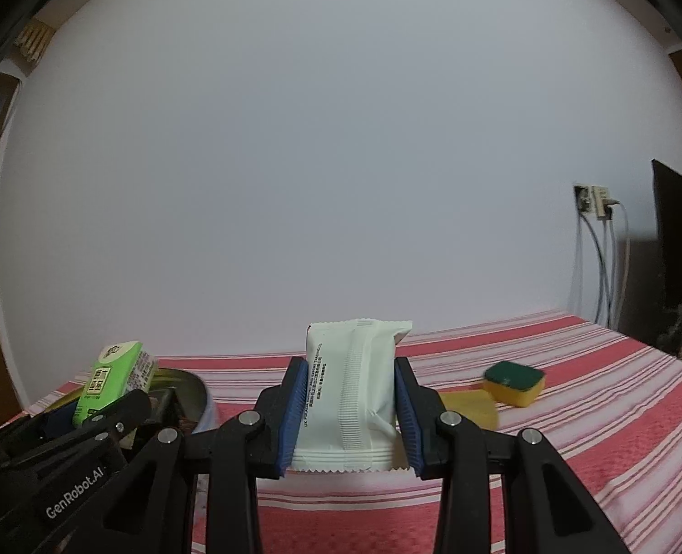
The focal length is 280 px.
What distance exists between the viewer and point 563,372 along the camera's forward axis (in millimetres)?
285

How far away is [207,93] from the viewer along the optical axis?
44.3 centimetres

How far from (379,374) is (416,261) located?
17.17 inches

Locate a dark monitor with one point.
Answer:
(680, 252)

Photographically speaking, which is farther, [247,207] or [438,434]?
[247,207]

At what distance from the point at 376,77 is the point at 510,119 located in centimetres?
32.6

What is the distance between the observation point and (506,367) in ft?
0.966

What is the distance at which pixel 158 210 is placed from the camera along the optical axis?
47.5 cm

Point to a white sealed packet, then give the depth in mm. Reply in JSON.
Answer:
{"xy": [351, 397], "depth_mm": 97}

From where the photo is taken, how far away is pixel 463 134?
49.3cm

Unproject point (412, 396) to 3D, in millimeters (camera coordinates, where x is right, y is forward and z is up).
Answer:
(25, 89, -41)

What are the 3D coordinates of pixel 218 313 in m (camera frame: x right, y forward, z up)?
(-0.239, 0.510, -0.069)

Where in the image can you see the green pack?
(112, 384)

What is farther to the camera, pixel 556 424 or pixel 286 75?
pixel 286 75

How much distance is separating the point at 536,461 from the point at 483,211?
55.5 cm

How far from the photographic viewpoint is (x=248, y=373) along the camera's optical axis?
1.443ft

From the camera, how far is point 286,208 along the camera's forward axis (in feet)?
1.615

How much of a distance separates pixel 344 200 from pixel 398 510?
0.466 meters

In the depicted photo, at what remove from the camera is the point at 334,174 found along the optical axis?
0.489 meters

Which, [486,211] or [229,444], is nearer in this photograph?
[229,444]

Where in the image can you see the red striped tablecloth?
(571, 434)
